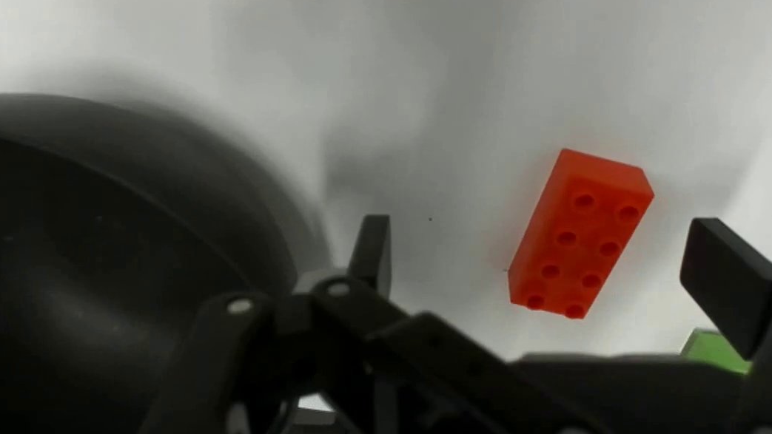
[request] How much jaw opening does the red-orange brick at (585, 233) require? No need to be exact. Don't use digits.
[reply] four centimetres
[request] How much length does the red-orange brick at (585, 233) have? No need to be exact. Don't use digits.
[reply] six centimetres
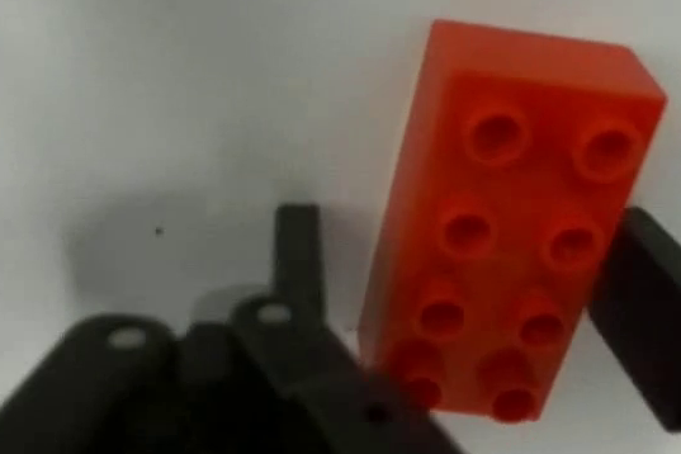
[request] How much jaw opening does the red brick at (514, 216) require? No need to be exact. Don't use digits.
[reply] three centimetres
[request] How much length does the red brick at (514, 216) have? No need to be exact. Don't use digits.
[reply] six centimetres
